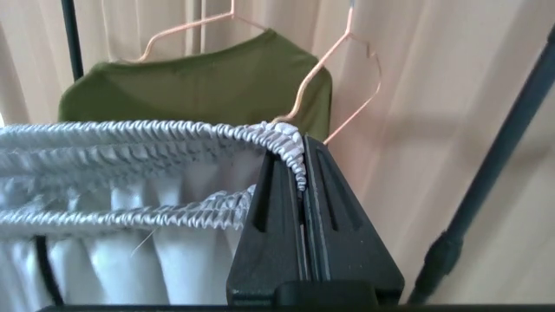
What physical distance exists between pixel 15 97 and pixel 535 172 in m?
1.36

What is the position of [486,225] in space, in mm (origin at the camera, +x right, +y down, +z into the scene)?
(411, 132, 535)

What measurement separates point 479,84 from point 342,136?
0.24 metres

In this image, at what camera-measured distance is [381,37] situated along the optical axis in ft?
1.50

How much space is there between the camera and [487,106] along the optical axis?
0.45 metres

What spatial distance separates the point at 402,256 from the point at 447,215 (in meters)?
0.14

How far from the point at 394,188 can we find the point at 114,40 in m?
0.70

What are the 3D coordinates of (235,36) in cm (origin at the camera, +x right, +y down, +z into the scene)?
(-7.8, -23.3, 53.6)

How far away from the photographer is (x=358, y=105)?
0.52 meters

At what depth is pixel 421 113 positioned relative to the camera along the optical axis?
1.605 feet

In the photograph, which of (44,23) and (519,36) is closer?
(519,36)

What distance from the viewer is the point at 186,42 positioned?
574 mm

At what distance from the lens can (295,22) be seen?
1.614 ft

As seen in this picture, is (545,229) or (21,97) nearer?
(545,229)

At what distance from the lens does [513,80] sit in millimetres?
422

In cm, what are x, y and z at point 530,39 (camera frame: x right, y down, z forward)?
(36.6, -17.0, 39.4)

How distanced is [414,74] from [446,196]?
0.25 m

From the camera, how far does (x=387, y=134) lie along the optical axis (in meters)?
0.53

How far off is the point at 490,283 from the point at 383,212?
27.0cm

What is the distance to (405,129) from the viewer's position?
51.1cm
